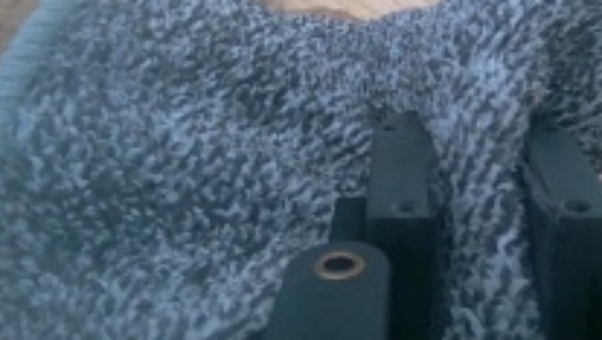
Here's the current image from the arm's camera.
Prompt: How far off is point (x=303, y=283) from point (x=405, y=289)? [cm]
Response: 1.4 centimeters.

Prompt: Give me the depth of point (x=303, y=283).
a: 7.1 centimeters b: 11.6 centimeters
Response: a: 7.1 centimeters

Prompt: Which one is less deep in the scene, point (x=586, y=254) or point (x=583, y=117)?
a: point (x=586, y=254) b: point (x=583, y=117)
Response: a: point (x=586, y=254)

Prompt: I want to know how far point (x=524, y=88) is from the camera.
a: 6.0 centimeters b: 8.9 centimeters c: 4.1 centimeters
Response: b: 8.9 centimeters

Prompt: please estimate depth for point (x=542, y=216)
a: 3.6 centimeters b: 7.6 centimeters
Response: b: 7.6 centimeters

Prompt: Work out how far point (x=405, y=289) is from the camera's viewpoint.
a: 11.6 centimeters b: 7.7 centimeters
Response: b: 7.7 centimeters

